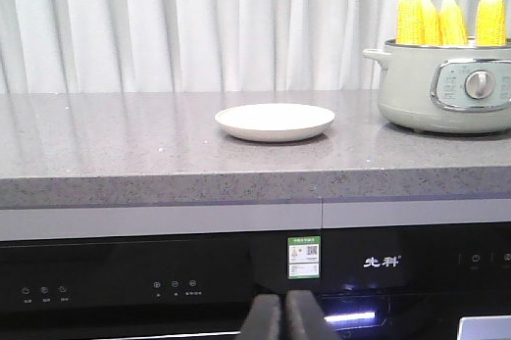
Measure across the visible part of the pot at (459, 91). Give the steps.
True size ≈ 12.4 cm
Opposite edges: (459, 46), (460, 133)
Size in pixels = √((460 - 459)² + (133 - 46)²) = 87 px
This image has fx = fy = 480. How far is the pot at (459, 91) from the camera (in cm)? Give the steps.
Depth = focal length × true size / size in pixels = 480 × 12.4 / 87 = 68.4 cm
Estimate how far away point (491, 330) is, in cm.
74.0
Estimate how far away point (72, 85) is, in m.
1.174
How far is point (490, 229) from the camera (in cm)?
67.4
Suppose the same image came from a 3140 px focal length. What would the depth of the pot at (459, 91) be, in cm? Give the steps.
Depth = focal length × true size / size in pixels = 3140 × 12.4 / 87 = 447.5 cm
